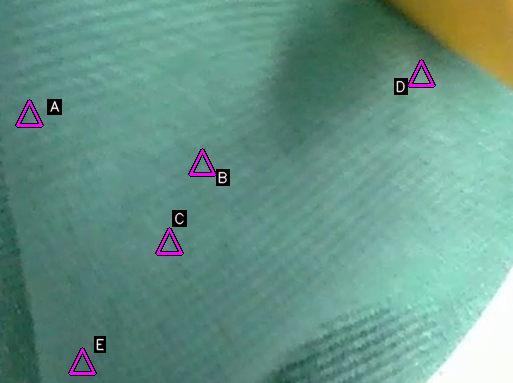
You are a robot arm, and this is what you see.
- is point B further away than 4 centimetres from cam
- Yes.
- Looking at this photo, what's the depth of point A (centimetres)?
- Roughly 7.0 centimetres from the viewpoint.
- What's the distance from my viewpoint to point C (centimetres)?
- Maybe 7.2 centimetres.
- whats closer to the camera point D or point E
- Point E is the nearer one.
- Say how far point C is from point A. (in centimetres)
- Around 2.0 centimetres, point to point.
